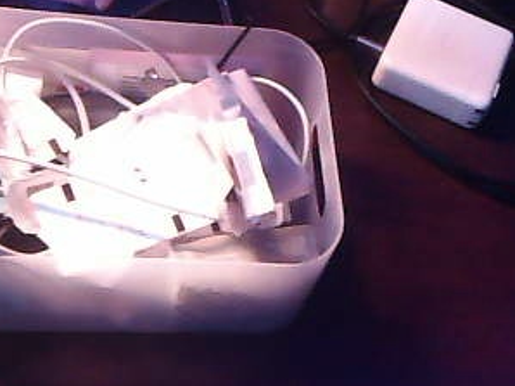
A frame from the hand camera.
The true width of the white charger is 8 cm.
Seen from the camera, of the box at (182, 291) and the white charger the further one is the white charger.
